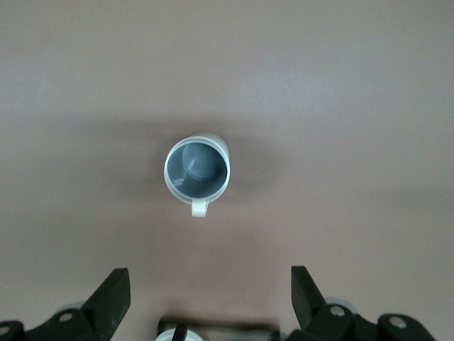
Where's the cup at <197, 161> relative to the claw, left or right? left
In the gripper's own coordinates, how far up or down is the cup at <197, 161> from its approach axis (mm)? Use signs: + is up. 44
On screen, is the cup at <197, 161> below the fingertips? no
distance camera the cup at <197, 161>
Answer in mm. 424
